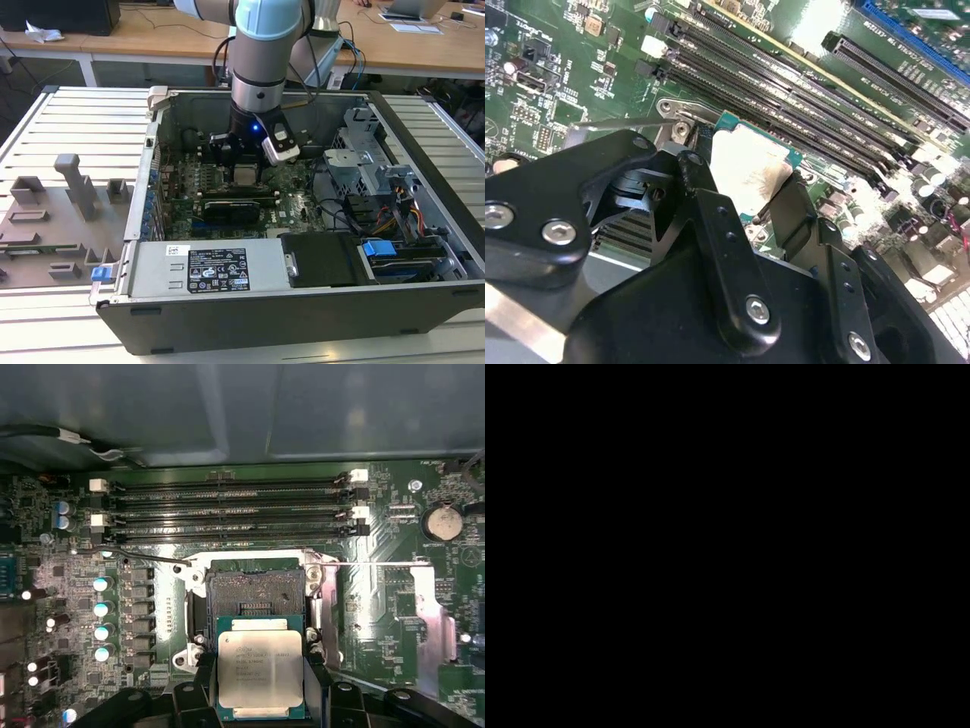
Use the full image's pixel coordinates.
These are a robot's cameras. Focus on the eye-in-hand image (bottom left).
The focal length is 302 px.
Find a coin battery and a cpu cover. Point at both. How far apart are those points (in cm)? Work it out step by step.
Coin battery: pixel (442, 523), depth ≈ 17.5 cm
Cpu cover: pixel (329, 610), depth ≈ 17.2 cm
Offset in the image plane ≈ 8.5 cm
Depth offset = 17.5 - 17.2 = 0.3 cm
Straight-line distance = √(offset in the image plane² + depth offset²) = √(8.5² + 0.3²) = 8.5 cm
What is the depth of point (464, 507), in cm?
18.1
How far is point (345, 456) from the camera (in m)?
0.178
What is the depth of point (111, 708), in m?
0.098
